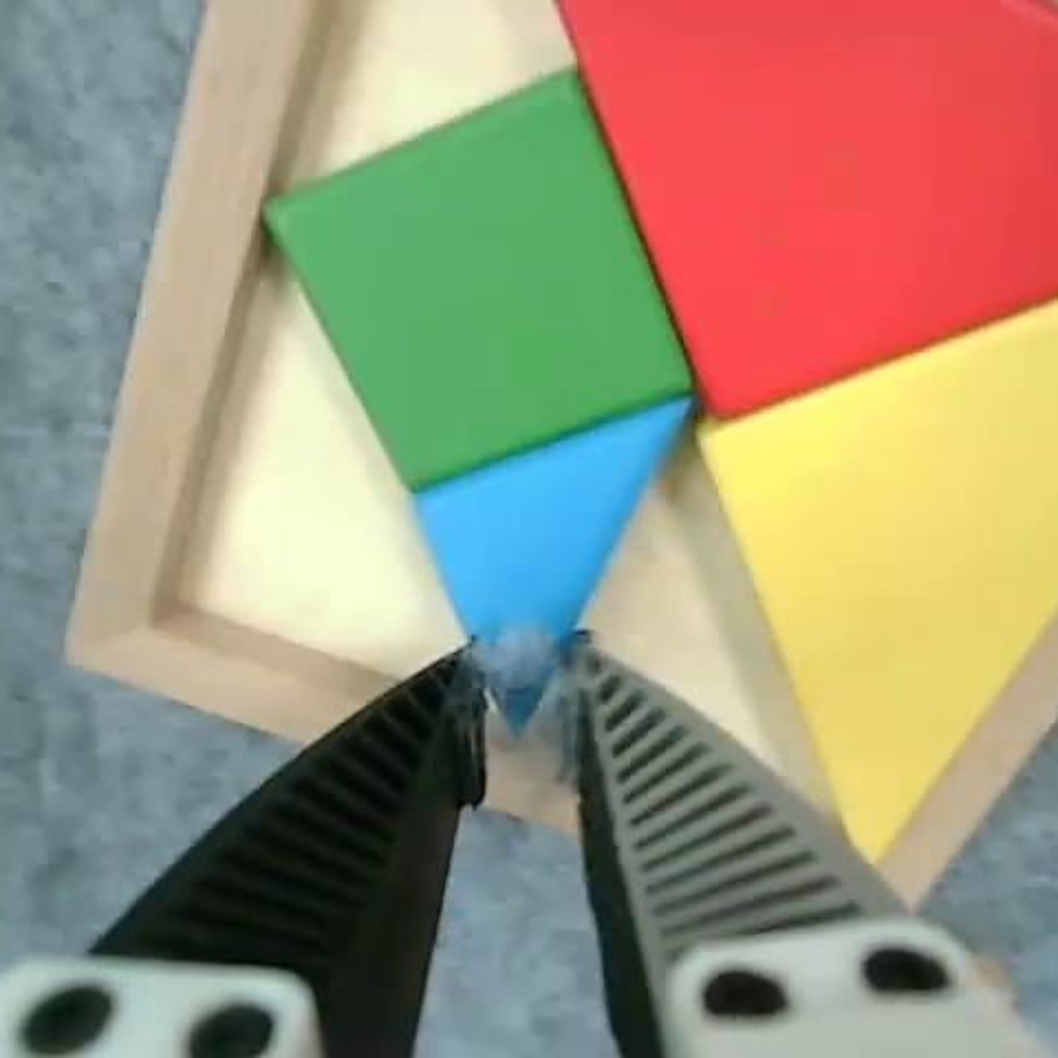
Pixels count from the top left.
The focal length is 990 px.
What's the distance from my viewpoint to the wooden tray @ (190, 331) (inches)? ~4.5 in
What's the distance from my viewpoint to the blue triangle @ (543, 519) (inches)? ~4.5 in
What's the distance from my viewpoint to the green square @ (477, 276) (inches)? ~4.1 in
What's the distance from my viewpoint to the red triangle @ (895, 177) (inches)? ~3.9 in
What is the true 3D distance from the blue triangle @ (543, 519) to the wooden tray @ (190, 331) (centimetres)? ~4.5 cm
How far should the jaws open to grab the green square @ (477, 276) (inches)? ~1.3 in
